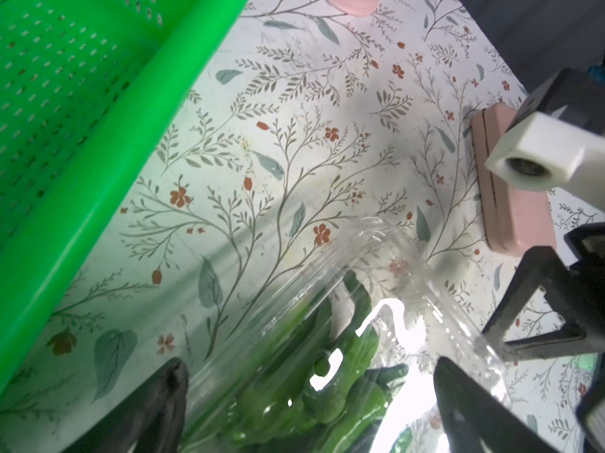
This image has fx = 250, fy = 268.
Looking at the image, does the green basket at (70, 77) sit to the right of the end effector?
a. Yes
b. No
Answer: b
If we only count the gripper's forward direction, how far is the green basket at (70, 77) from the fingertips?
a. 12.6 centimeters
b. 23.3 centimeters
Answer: a
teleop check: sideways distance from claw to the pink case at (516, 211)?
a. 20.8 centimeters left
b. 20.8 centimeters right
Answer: b
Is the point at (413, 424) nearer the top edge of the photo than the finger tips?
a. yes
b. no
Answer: b
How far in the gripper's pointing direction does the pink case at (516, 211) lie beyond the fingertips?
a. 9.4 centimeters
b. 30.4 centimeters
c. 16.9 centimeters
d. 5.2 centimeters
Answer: c
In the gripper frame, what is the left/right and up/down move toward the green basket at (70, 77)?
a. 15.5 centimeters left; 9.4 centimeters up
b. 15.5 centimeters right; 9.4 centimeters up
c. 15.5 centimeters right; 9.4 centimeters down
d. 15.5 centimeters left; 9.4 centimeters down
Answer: a
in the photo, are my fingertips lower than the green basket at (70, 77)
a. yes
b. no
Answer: a
